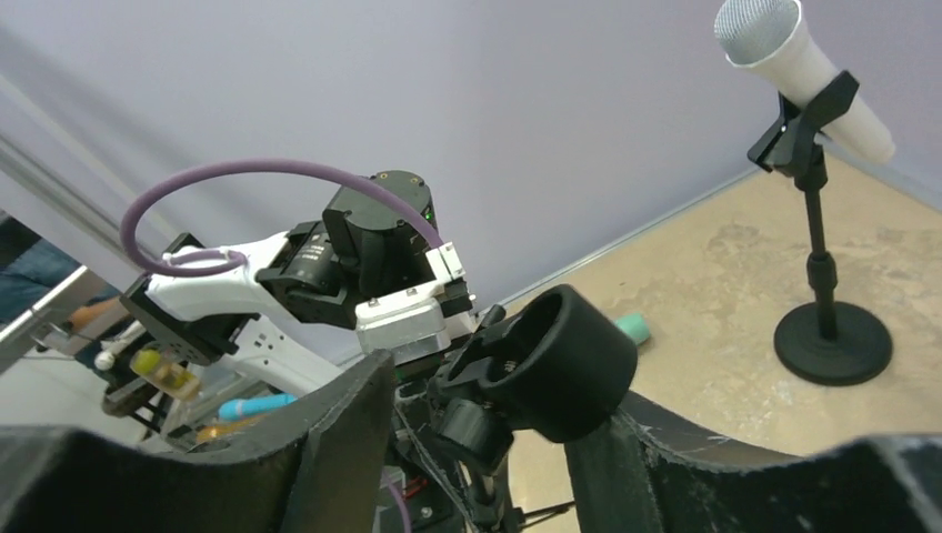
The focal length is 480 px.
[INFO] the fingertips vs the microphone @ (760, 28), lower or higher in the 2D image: lower
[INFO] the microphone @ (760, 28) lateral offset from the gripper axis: right by 7 in
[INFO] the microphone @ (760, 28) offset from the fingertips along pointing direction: 10 in
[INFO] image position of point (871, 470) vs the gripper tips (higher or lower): lower
